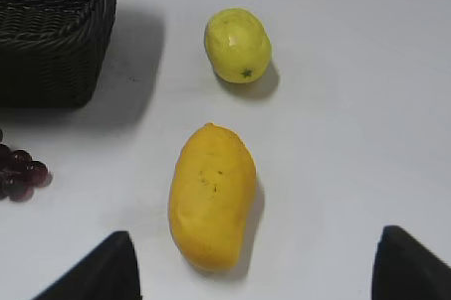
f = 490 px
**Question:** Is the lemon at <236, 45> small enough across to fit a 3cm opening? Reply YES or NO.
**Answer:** NO.

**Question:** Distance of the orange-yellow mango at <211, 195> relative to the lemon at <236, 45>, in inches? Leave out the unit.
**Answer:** 6

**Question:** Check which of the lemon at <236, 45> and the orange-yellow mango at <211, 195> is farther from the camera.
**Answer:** lemon

